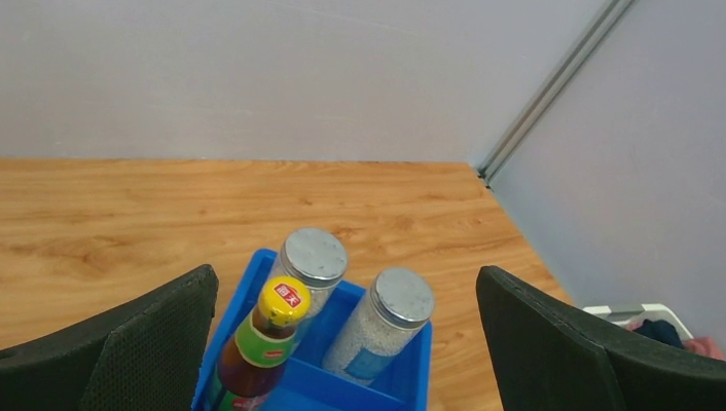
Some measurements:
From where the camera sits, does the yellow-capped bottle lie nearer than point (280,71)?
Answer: Yes.
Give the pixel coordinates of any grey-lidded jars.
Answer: (391,313)
